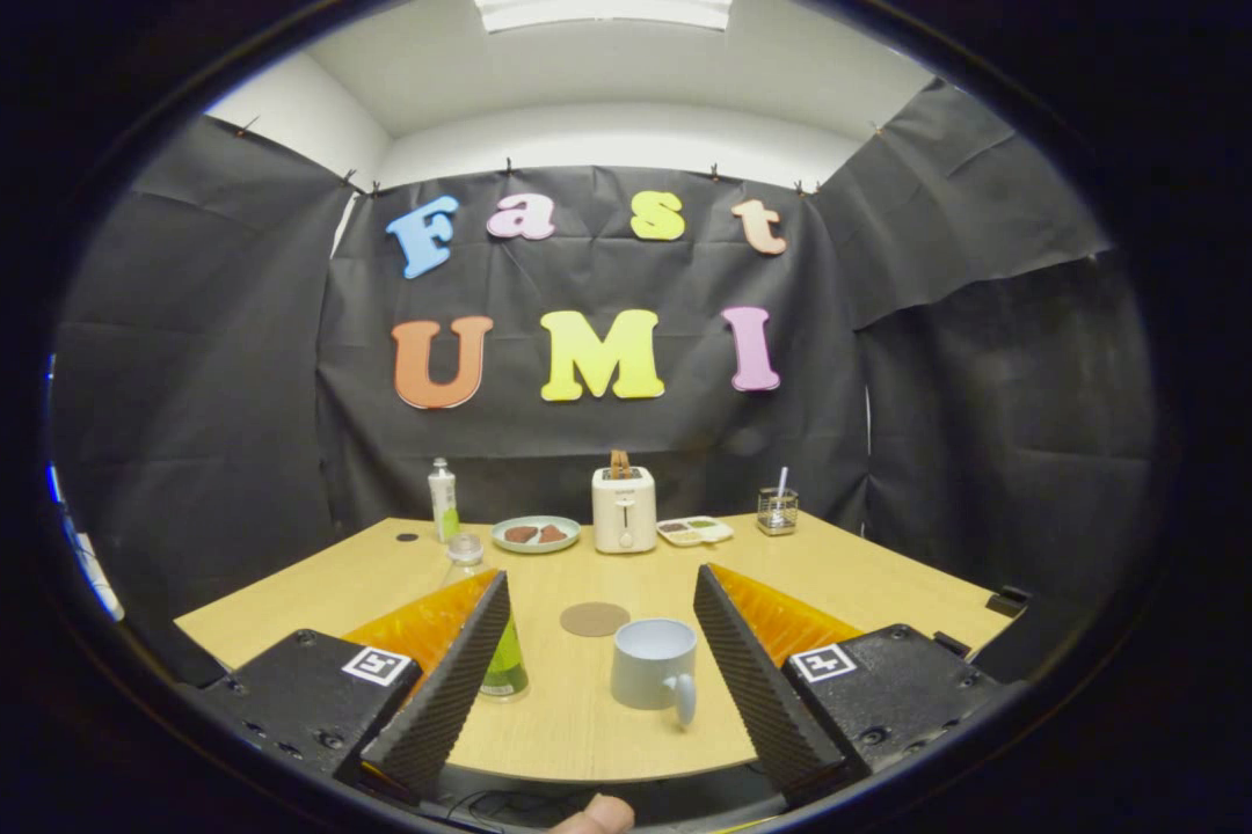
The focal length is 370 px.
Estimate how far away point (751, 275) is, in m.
1.086
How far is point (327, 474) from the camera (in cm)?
90.6
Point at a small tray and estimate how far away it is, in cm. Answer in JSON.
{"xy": [696, 529], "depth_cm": 79.4}
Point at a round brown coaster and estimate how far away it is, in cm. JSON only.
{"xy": [596, 617], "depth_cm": 44.4}
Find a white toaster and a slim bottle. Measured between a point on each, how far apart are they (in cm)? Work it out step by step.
White toaster: pixel (623, 509), depth ~ 70.9 cm
Slim bottle: pixel (444, 499), depth ~ 76.3 cm
Offset in the image plane ~ 39.2 cm
Depth offset = 76.3 - 70.9 = 5.4 cm
Total distance = sqrt(offset in the image plane**2 + depth offset**2) = sqrt(39.2**2 + 5.4**2) = 39.6 cm
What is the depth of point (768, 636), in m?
0.085
